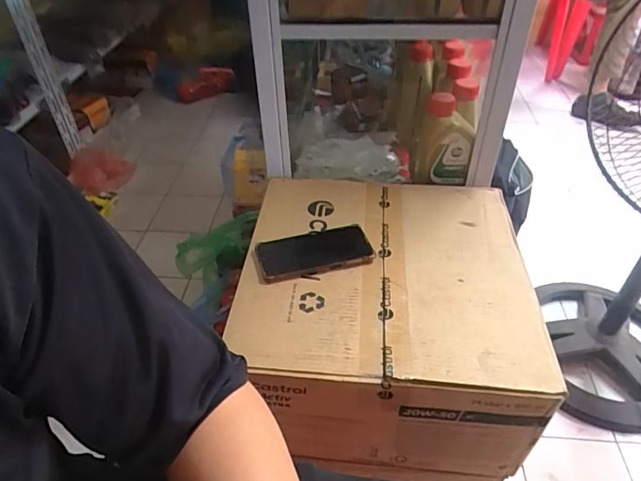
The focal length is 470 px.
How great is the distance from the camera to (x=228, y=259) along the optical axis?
108.3 centimetres

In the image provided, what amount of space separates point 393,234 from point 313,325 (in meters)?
0.22

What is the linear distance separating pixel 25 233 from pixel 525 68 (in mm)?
2771

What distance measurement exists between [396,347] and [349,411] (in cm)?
10.3

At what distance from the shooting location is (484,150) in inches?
31.56

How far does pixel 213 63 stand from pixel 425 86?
176.6 centimetres

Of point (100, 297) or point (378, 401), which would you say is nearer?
point (100, 297)

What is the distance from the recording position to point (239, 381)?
0.32 metres

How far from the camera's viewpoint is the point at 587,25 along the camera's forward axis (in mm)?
2294

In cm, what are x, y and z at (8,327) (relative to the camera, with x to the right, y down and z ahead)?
(-12.9, 3.6, 19.2)

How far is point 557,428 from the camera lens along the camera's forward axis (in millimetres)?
977

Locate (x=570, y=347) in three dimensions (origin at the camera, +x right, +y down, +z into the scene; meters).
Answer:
(0.585, 0.251, 1.097)

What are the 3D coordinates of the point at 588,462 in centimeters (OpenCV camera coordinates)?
(54.0, 44.8, 93.6)

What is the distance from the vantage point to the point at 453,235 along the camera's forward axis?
73.6cm

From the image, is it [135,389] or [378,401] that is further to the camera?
[378,401]

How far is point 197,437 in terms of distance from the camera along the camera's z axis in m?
0.29

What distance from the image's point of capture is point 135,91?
2404mm

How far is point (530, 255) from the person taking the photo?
179.6 cm

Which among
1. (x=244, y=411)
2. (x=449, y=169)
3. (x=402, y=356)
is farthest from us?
(x=449, y=169)

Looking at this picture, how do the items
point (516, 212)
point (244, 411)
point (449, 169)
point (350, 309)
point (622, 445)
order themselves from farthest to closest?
point (516, 212)
point (622, 445)
point (449, 169)
point (350, 309)
point (244, 411)

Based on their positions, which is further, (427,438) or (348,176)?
(348,176)

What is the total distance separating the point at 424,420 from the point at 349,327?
14.7cm

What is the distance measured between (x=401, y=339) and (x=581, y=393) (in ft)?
2.28
